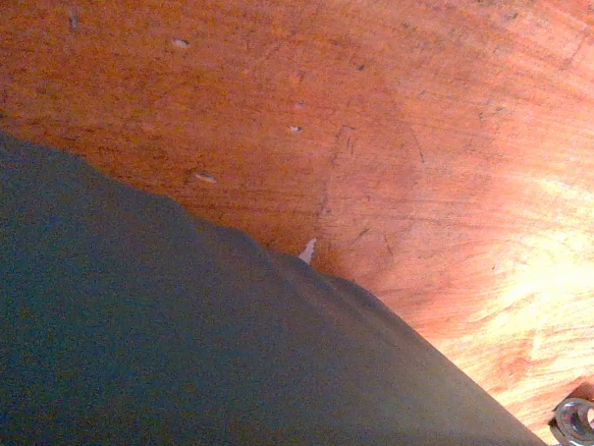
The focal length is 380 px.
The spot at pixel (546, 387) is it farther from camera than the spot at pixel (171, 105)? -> yes
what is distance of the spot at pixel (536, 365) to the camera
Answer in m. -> ~0.199 meters
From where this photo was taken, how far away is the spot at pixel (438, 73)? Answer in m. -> ~0.083 meters
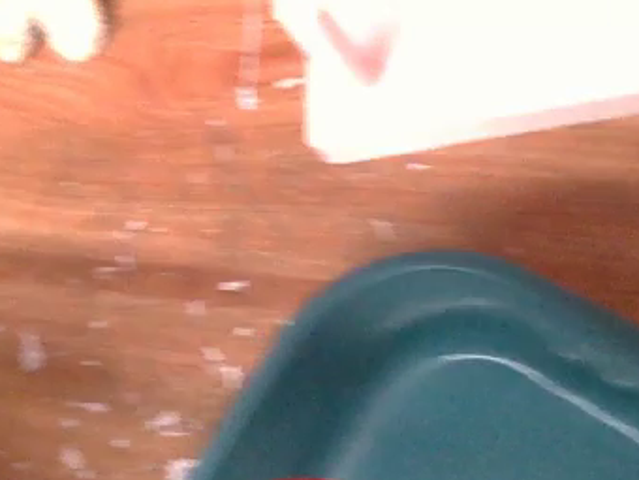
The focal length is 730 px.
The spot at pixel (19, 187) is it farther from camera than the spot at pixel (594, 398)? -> yes
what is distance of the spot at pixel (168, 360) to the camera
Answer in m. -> ~0.285 meters
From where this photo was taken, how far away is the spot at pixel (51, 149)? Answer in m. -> ~0.340 meters
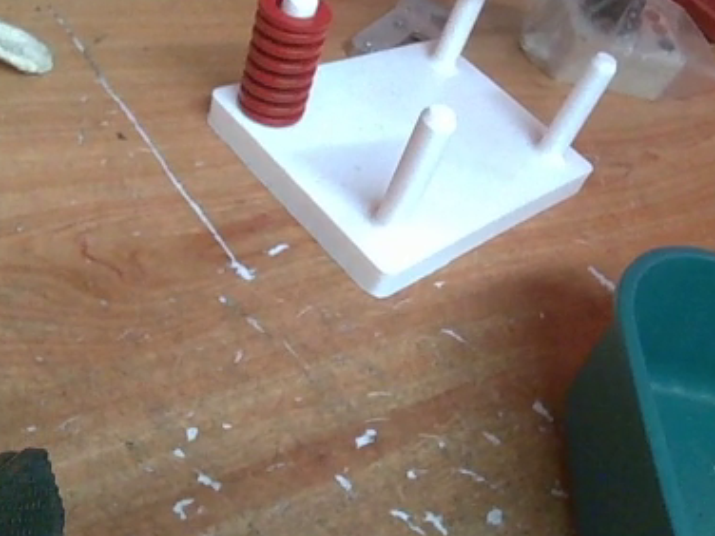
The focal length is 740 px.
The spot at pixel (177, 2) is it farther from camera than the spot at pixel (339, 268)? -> yes
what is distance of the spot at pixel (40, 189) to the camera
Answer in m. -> ~0.280 meters
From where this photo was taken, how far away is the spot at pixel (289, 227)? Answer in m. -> ~0.305 meters
